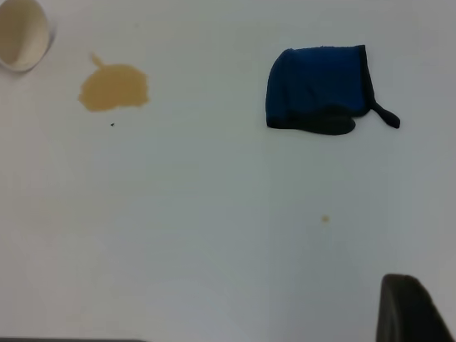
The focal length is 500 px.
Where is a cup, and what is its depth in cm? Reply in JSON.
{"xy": [17, 36], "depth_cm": 63.1}
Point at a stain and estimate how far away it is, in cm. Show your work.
Pixel: (116, 86)
Endpoints: (85, 80), (148, 100)
Size in the image = √((148 - 85)² + (100 - 80)²) = 66 px
Actual size ≈ 8.5 cm
Depth = focal length · actual size / size in the image = 500 · 8.5 / 66 = 64.4 cm
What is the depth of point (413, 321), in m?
0.098
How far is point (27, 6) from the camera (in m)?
0.617
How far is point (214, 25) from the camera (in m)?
0.667
